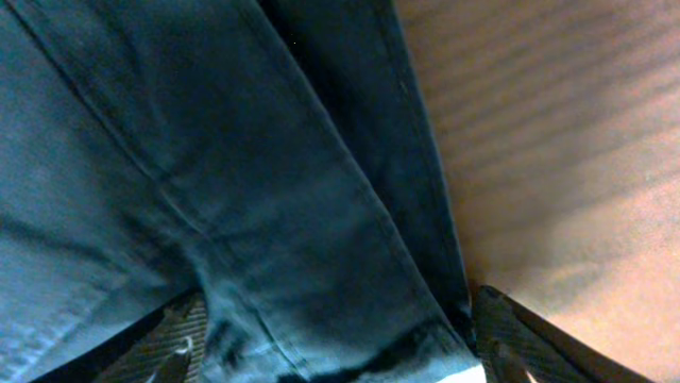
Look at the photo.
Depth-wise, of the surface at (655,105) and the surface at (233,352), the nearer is the surface at (655,105).
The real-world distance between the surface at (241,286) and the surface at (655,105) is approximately 108 mm.
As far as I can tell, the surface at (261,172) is 82 mm from the camera.
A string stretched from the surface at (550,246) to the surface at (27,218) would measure 134 mm.
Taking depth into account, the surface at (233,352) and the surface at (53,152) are 70 mm apart.
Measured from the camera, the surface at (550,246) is 89 mm away.
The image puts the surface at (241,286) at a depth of 92 mm.
